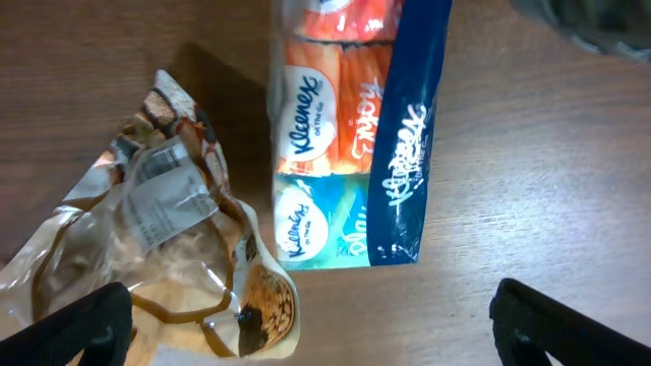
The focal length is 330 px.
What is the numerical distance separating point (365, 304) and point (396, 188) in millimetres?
138

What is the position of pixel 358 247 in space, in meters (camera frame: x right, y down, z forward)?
(0.015, 0.030, 0.157)

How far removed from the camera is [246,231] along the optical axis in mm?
166

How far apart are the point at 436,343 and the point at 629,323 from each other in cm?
16.7

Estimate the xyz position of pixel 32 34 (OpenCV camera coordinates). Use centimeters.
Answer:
(-14.6, -7.4, 16.2)

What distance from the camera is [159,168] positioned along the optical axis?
0.551ft

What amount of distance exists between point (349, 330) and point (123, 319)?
7.83 inches

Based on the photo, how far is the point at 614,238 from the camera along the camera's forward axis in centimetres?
24.1

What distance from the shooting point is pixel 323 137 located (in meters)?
0.132

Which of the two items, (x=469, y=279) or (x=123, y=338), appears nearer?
(x=123, y=338)

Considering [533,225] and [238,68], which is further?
[533,225]

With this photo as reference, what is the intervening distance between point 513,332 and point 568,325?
0.021 m

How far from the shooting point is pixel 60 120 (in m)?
0.179

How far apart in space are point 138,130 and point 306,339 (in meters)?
0.191

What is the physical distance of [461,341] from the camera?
273 millimetres

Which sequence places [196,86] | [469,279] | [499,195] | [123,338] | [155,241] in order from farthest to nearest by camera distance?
[469,279] > [499,195] > [196,86] > [155,241] > [123,338]

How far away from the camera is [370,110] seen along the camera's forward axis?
0.128m

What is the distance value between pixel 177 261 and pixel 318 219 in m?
0.074

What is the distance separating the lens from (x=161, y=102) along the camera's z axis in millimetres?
176

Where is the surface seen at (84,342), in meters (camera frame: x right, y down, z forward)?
(-0.056, 0.036, 0.075)

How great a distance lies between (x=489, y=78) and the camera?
187mm

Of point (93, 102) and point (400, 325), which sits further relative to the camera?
point (400, 325)

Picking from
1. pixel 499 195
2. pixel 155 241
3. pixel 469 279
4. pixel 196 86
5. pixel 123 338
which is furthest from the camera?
pixel 469 279
